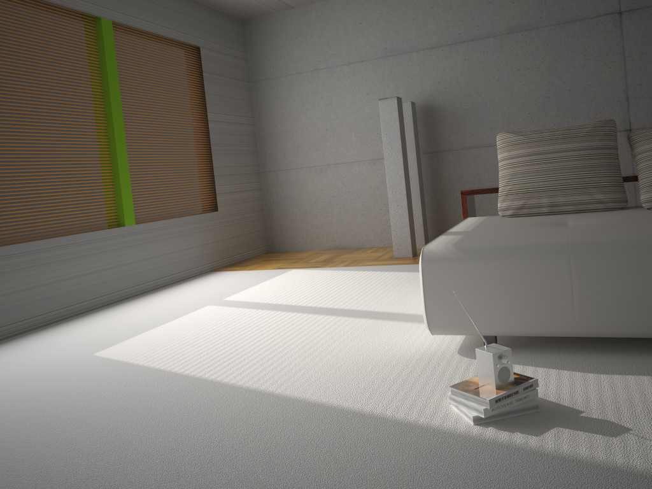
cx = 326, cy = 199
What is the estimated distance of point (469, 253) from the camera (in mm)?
2674

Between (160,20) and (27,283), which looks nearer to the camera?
(27,283)

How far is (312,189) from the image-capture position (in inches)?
289

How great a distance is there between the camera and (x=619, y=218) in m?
3.16

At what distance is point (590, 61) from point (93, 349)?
5.47m

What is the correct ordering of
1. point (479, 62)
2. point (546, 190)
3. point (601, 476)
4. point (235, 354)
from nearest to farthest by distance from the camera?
1. point (601, 476)
2. point (235, 354)
3. point (546, 190)
4. point (479, 62)

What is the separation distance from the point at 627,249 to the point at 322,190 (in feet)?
16.6

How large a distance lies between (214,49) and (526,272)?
531 centimetres

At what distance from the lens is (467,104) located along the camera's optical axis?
649 centimetres

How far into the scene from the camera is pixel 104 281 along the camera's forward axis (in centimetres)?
495

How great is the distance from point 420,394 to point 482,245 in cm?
79

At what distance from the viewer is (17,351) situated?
3.67 meters

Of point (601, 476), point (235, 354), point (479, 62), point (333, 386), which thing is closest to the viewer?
point (601, 476)

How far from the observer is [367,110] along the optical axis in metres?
6.96

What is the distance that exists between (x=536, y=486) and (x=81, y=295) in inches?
161

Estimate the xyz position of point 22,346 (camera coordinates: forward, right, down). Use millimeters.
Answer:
(3780, -2037, 989)

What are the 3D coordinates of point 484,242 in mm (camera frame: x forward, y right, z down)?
(2750, 776, 209)

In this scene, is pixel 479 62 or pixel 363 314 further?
pixel 479 62

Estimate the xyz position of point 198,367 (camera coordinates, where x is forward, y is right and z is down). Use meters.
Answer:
(2.93, -0.66, 0.88)

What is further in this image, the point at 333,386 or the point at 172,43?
the point at 172,43

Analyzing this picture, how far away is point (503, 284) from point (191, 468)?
61.0 inches

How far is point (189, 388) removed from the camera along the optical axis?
8.62ft

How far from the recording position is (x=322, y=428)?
2.06 m
